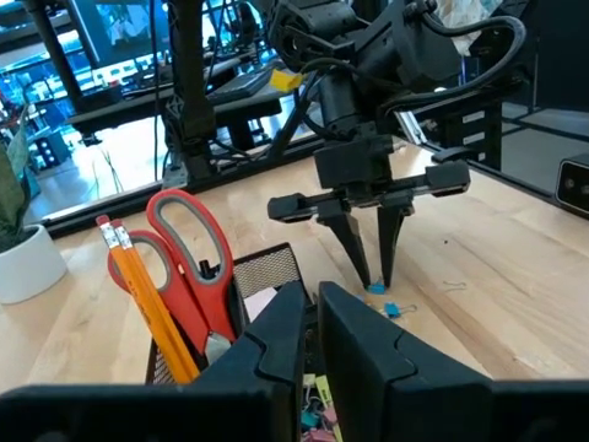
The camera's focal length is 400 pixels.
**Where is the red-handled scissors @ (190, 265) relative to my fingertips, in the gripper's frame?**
Left 59 millimeters; down 51 millimeters; forward 124 millimeters

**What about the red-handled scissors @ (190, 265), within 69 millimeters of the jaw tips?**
Nope

